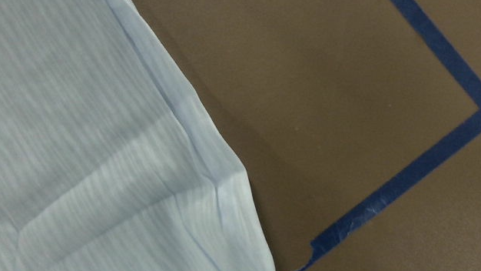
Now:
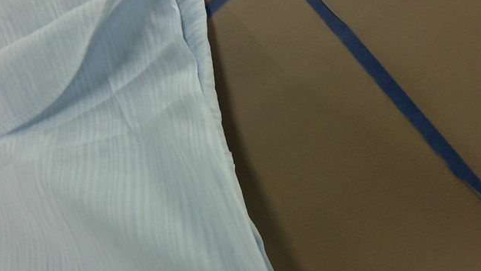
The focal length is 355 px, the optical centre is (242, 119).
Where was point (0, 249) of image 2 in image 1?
out of view
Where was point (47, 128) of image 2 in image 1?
out of view
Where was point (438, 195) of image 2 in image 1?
out of view
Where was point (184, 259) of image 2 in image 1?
out of view
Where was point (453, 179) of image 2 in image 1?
out of view
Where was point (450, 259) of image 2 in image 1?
out of view
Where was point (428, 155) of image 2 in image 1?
out of view
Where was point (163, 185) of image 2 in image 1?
out of view
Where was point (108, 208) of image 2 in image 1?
out of view
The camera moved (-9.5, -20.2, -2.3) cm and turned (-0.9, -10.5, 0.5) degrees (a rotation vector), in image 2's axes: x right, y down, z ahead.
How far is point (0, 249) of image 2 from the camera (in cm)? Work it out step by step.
Match in image 1: out of view, so can't triangulate
Depth by eye: about 25.5 cm
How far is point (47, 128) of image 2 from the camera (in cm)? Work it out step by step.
Match in image 1: out of view, so can't triangulate
Depth by eye: about 26.2 cm
